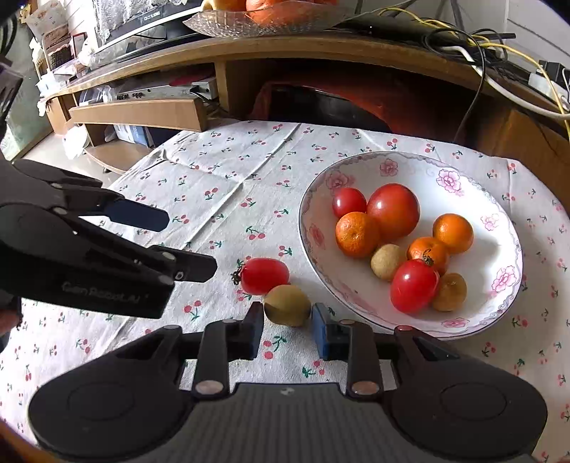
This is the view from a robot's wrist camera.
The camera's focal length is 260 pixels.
Q: Of pixel (389, 62) and pixel (74, 336), which one is farther from the camera?
A: Pixel (389, 62)
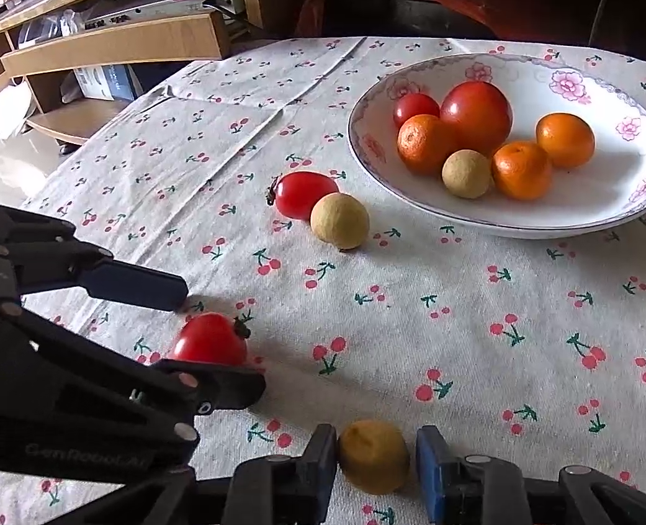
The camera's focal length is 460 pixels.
Q: Of pixel (62, 272) and pixel (77, 47), which one is farther from the camera?
A: Pixel (77, 47)
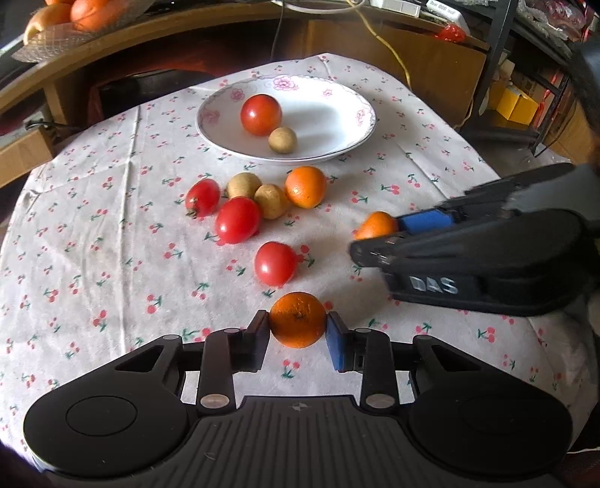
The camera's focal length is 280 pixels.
Q: Of pixel (211, 128) and pixel (132, 440), which one is farther from the camera?
A: Pixel (211, 128)
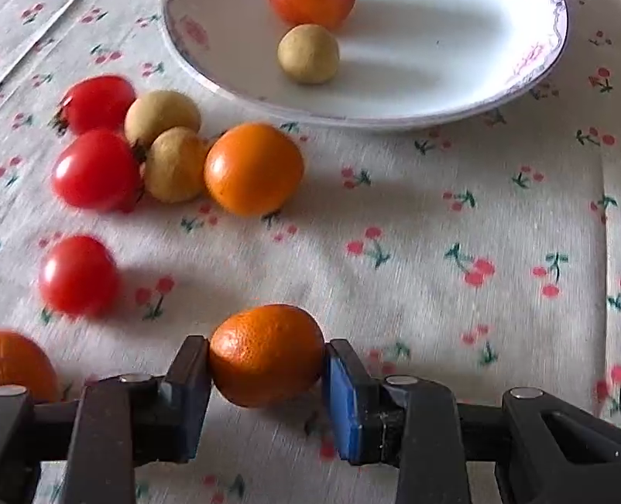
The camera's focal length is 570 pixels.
Q: Of pixel (454, 111) and pixel (49, 91), which one is farther from the camera?
A: Pixel (49, 91)
